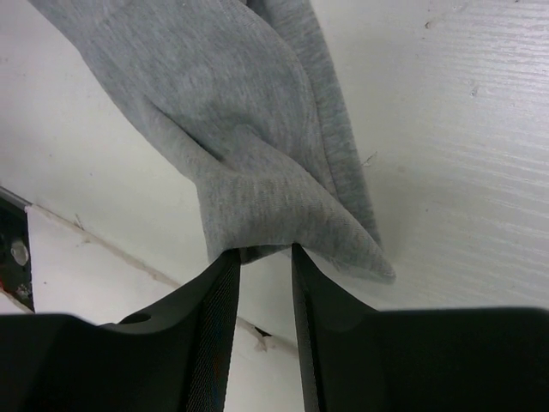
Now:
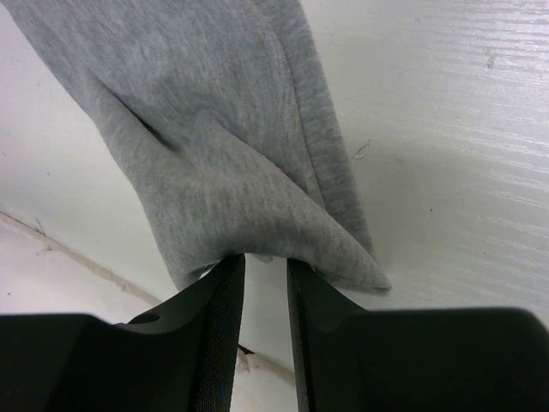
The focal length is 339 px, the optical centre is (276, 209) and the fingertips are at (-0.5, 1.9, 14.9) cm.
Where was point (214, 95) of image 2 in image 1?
[250, 114]
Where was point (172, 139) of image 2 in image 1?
[216, 151]
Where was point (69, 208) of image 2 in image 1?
[108, 205]
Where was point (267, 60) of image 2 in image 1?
[294, 86]
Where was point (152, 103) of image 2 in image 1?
[198, 122]
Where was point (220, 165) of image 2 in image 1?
[259, 166]
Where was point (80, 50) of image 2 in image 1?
[141, 83]
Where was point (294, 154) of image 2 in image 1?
[316, 163]
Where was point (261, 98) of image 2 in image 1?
[289, 116]
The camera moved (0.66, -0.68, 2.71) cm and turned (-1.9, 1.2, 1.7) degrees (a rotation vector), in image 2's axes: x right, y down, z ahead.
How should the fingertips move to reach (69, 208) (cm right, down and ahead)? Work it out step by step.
Same point in image 1: (108, 205)
Lens distortion: small
Corrected for the turn = (108, 205) rotated by (1.9, -1.2, -1.7) degrees = (99, 199)
Shift in x = 99 - 69 = 30 px
Pixels from centre = 99 - 276 = -177 px
Depth = (focal length * move right - pixels from centre * move ahead) / shift = (339 * 0.66 - (-177) * 2.71) / 30 = (223.74 - (-479.67)) / 30 = 703.41 / 30 = 23.4 cm
Right of the camera ≈ -14.4 cm
Down from the camera ≈ -0.1 cm
From the fingertips = (right, down, depth) - fingertips = (-14.4, -0.1, 23.4) - (-0.5, 1.9, 14.9) = (-13.9, -2.0, 8.5) cm
Between the fingers? no
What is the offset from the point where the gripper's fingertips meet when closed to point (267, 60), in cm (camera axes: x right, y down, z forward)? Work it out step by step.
Same point in image 1: (294, 86)
Lens distortion: small
Corrected for the turn = (294, 86) rotated by (1.9, -1.2, -1.7) degrees = (283, 73)
Shift in x = 283 - 267 = 16 px
Pixels from centre = 283 - 276 = 7 px
Depth = (focal length * move right - pixels from centre * move ahead) / shift = (339 * 0.66 - 7 * 2.71) / 16 = (223.74 - 18.97) / 16 = 204.77 / 16 = 12.8 cm
Right of the camera = (x - centre x) * depth / focal length = (267 - 276) * 12.8 / 339 = -0.3 cm
Down from the camera = (y - centre y) * depth / focal length = (60 - 209) * 12.8 / 339 = -5.6 cm
From the fingertips = (right, down, depth) - fingertips = (-0.3, -5.6, 12.8) - (-0.5, 1.9, 14.9) = (0.2, -7.5, -2.1) cm
Between the fingers? no
